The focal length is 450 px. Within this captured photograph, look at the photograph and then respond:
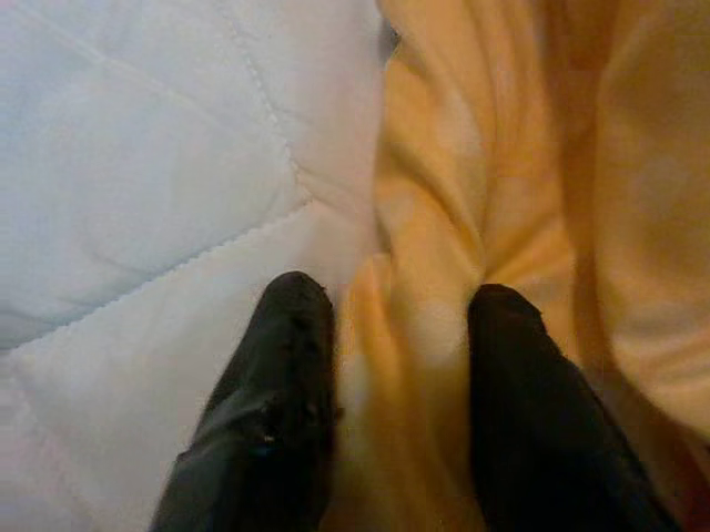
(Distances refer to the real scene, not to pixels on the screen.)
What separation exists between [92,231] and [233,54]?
2.16 inches

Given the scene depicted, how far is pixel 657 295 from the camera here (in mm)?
77

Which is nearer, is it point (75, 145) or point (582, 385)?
point (582, 385)

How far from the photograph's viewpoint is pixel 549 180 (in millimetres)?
103

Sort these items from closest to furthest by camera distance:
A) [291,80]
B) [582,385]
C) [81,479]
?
1. [582,385]
2. [81,479]
3. [291,80]

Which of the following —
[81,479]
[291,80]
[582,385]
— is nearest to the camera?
[582,385]

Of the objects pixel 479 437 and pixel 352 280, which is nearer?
pixel 479 437

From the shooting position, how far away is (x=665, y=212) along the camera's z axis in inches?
2.94

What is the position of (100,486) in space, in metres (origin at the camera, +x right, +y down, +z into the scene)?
(-0.051, 0.044, 0.089)

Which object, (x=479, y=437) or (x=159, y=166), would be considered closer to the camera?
(x=479, y=437)

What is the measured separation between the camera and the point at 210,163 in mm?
104

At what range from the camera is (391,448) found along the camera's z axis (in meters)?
0.073

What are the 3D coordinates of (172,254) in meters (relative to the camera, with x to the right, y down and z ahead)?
(-0.041, -0.002, 0.100)

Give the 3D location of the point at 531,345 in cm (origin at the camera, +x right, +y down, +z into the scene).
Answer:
(2.8, 1.3, 7.1)

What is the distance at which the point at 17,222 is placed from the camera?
0.313 ft

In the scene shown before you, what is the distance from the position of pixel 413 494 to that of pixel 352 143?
7.6cm

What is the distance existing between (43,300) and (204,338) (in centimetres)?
3.5

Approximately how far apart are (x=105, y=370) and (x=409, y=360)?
6.4cm

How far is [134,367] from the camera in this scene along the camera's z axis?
9.4cm

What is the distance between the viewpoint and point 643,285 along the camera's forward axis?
0.259 feet

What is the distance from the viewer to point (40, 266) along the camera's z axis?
95 millimetres

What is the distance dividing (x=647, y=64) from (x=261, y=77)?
82 mm

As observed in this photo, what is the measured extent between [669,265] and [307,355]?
62mm
